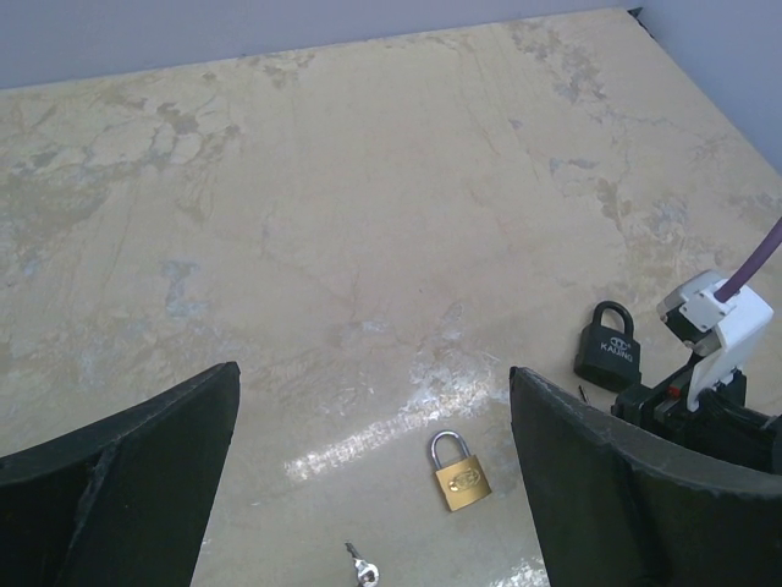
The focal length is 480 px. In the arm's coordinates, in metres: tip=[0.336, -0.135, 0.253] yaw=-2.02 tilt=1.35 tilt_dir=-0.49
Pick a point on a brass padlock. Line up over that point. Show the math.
Brass padlock: at (462, 482)
Where the gripper would land: (331, 484)
Offset right in the picture ≈ 0.099 m
Offset up in the picture ≈ 0.001 m
Picture right, in the arm's axes = (cos(yaw), sin(yaw)) = (cos(-2.02), sin(-2.02)) = (-0.434, -0.901)
Picture up, in the arm's axes = (-sin(yaw), cos(yaw)) = (0.901, -0.434)
Move = offset right · picture right + offset up · picture up = 0.099 · (-0.434, -0.901) + 0.001 · (0.901, -0.434) = (-0.042, -0.090) m
Goal = tip + move = (0.336, -0.135) + (-0.042, -0.090) = (0.294, -0.225) m
Distance to move = √((-0.042)² + (-0.090)²) = 0.099 m
Already lined up (within 0.02 m)? 0.099 ≥ 0.02, so no
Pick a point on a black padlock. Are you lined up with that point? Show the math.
Black padlock: at (609, 354)
Where the gripper would land: (331, 484)
Offset right in the picture ≈ 0.239 m
Offset up in the picture ≈ 0.110 m
Picture right, in the arm's axes = (cos(yaw), sin(yaw)) = (cos(-2.02), sin(-2.02)) = (-0.434, -0.901)
Picture up, in the arm's axes = (-sin(yaw), cos(yaw)) = (0.901, -0.434)
Move = offset right · picture right + offset up · picture up = 0.239 · (-0.434, -0.901) + 0.110 · (0.901, -0.434) = (-0.005, -0.263) m
Goal = tip + move = (0.336, -0.135) + (-0.005, -0.263) = (0.331, -0.398) m
Distance to move = √((-0.005)² + (-0.263)²) = 0.263 m
Lined up (within 0.02 m)? 0.263 ≥ 0.02, so no
